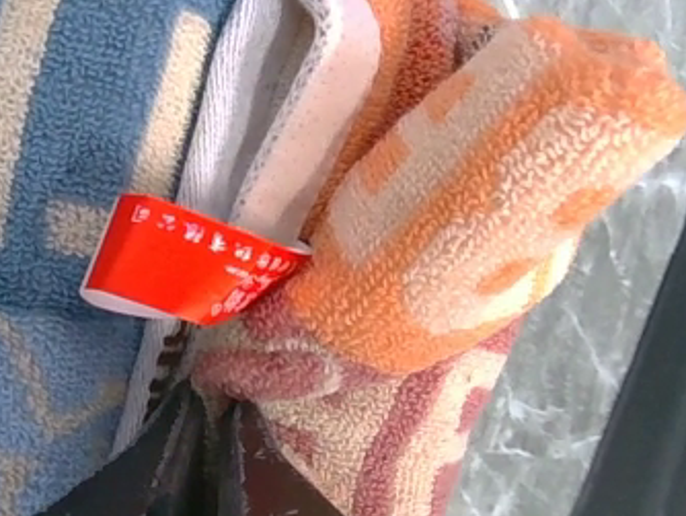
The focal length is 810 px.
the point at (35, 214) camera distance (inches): 5
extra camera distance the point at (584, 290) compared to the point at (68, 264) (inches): 5
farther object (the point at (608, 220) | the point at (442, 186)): point at (608, 220)
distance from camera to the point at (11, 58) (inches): 4
